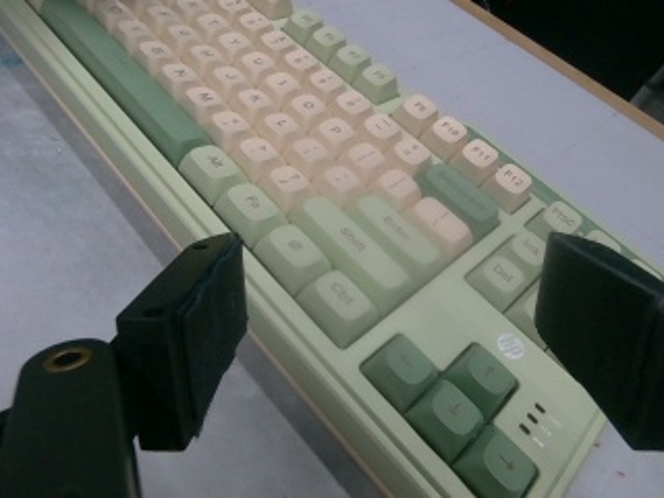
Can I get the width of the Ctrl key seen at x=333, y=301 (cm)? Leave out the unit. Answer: 2.2
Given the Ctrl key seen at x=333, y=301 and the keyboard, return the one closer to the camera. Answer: Ctrl key
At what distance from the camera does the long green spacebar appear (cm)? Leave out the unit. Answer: 17.7
